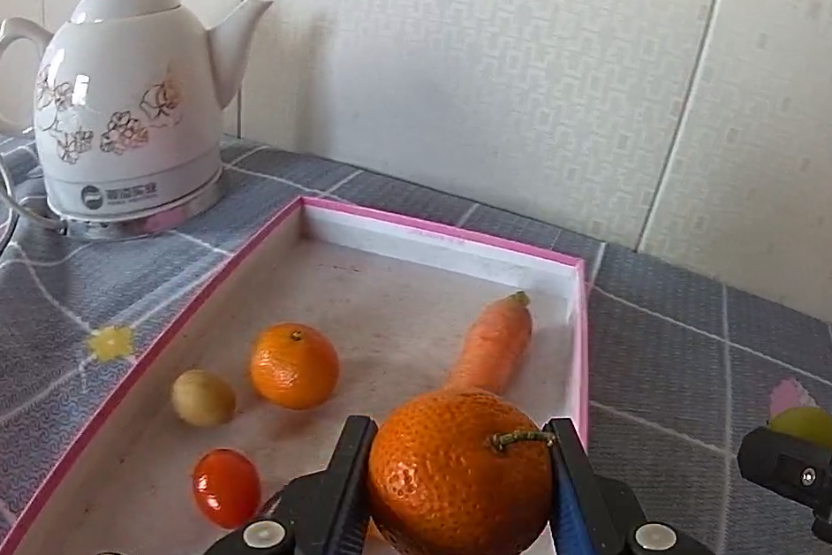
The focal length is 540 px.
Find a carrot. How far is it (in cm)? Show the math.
Location: (493, 349)
Opposite edges: (466, 332), (525, 358)
Size in the image = √((525 - 466)² + (358 - 332)²) = 64 px
True size ≈ 3.1 cm
Depth = focal length × true size / size in the image = 540 × 3.1 / 64 = 26.2 cm
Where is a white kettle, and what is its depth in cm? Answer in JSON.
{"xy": [126, 115], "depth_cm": 28.4}
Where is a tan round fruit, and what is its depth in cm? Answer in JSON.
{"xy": [203, 398], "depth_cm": 20.6}
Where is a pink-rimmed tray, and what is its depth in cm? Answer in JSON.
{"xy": [581, 345], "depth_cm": 26.1}
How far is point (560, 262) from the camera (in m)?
0.326
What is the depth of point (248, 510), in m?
0.173
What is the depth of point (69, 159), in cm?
28.4
